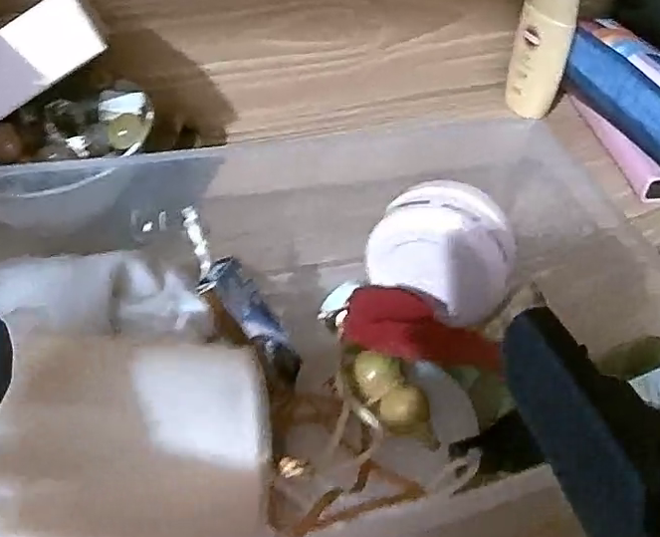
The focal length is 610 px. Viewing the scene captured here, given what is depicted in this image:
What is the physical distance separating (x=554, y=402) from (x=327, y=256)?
20.6 cm

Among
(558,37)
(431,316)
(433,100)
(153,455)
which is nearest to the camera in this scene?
(153,455)

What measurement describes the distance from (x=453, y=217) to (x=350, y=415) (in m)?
0.09

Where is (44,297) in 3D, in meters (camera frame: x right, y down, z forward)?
(-0.085, 0.011, 0.170)

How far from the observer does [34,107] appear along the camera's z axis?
24.8 cm

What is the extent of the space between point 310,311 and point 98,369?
0.15 metres

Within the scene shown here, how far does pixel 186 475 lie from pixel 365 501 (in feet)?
0.19

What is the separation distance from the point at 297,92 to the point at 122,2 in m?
0.13

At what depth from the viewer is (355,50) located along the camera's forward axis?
1.216ft

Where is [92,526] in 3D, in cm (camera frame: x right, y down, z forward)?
(-4.9, 5.8, 11.8)

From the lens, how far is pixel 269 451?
0.13 m

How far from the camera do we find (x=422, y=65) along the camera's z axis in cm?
39.8

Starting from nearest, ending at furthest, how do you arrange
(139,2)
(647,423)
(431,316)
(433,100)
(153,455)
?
(647,423) → (153,455) → (431,316) → (139,2) → (433,100)

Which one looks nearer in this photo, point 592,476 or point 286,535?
point 592,476

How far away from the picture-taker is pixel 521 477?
0.15 metres

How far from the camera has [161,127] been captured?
13.42 inches

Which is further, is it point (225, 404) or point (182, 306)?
point (182, 306)

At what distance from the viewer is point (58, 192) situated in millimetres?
219

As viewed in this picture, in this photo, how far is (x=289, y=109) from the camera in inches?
14.94

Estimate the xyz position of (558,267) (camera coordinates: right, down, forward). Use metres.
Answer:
(0.105, 0.003, 0.268)

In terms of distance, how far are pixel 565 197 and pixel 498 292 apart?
0.196ft

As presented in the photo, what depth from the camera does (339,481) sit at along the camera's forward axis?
0.18m

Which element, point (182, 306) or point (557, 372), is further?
point (182, 306)
